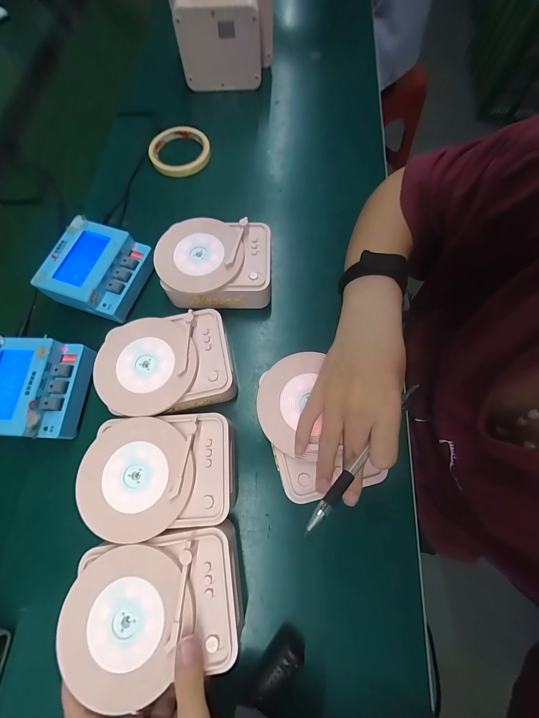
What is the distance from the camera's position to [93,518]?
0.235 metres

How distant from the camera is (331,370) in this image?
0.243 m

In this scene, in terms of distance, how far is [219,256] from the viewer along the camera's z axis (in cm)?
32.1

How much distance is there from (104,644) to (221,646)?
8.8cm

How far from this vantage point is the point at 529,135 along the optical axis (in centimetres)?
19.3

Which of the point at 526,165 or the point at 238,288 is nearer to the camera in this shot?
the point at 526,165

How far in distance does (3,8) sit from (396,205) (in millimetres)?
965

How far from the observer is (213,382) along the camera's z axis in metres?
0.279

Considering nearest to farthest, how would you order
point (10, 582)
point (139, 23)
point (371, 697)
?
point (371, 697) < point (10, 582) < point (139, 23)

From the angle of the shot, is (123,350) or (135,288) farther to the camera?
(135,288)

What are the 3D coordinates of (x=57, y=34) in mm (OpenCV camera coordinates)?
(-529, -812, 696)

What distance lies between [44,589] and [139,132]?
2.170 ft

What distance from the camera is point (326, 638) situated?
0.250m

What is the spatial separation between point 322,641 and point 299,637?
2.2 cm

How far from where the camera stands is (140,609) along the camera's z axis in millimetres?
217

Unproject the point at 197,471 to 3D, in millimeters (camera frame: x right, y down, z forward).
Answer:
(-65, 102, 252)

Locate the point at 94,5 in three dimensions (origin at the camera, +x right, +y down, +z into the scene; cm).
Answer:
(-41.7, -84.4, 66.5)

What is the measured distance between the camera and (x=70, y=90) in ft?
2.494

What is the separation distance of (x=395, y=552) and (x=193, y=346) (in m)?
0.297

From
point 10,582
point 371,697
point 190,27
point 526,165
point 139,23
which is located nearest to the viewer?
point 526,165

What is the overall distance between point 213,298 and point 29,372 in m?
0.204

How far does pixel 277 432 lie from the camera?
0.258m

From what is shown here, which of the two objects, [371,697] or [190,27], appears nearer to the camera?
[371,697]
